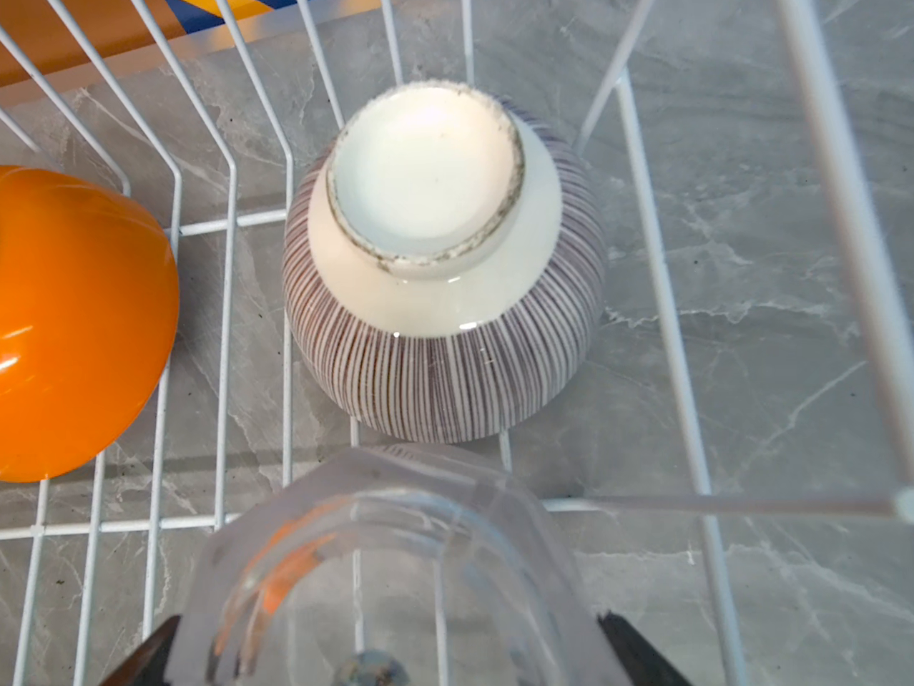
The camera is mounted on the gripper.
Hit the glossy orange bowl near <1, 296> sideways toward the nearest side edge of the frame. Which way is that, right or left?
Answer:
Left
Would the glossy orange bowl near <1, 296> mostly fit inside a crop of the image's right half?
Answer:
No
